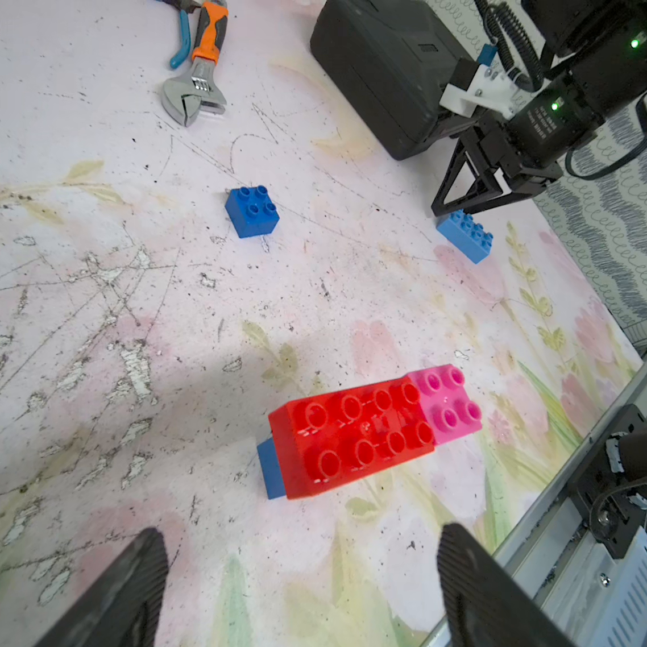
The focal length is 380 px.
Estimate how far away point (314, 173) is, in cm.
38.8
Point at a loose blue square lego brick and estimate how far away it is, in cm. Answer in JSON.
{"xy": [252, 211], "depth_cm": 30.2}
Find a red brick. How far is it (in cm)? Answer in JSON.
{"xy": [349, 438], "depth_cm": 14.7}
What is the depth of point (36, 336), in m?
0.216
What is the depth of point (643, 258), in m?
0.593
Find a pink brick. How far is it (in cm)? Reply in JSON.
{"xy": [446, 401], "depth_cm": 17.5}
